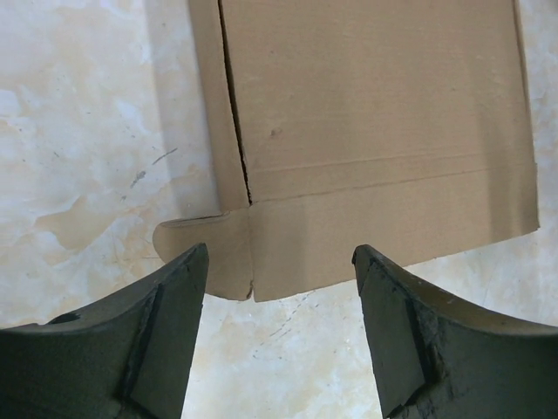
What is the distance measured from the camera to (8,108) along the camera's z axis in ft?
0.642

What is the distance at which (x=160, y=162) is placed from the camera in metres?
0.228

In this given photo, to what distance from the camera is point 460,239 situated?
0.249 meters

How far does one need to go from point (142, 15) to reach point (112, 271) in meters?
0.170

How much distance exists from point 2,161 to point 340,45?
0.695 ft

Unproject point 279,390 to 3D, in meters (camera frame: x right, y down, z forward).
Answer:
(-0.003, 0.136, 0.256)

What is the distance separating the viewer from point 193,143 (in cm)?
23.7

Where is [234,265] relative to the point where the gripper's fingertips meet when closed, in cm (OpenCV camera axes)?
(-2.8, 1.2, 4.0)

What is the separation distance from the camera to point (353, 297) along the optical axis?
0.284m

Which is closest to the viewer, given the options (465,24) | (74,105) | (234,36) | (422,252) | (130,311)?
(130,311)

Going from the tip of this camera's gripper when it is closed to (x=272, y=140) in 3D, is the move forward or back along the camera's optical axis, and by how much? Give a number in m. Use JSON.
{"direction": "forward", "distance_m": 0.043}

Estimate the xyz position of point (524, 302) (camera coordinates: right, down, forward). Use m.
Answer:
(0.265, 0.101, 0.370)

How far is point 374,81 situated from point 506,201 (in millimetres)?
149

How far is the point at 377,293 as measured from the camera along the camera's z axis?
0.116 metres

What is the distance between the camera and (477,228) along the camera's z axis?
0.256 m

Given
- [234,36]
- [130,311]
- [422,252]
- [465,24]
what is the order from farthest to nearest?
[465,24] → [422,252] → [234,36] → [130,311]

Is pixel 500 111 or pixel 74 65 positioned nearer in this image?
pixel 74 65

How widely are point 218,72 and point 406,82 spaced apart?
12.9cm

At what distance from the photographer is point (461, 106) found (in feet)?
0.821

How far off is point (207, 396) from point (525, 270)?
1.162ft

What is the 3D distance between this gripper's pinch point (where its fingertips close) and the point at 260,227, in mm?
43

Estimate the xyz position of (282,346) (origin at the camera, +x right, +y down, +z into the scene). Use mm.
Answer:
(-1, 104, 258)

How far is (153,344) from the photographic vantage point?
0.290ft

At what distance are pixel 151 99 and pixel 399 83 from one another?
16.7 cm

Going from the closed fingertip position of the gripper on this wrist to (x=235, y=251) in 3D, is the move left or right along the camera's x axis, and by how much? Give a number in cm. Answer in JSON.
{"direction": "left", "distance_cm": 2.7}

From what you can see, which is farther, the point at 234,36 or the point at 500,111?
the point at 500,111

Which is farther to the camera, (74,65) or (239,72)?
(74,65)
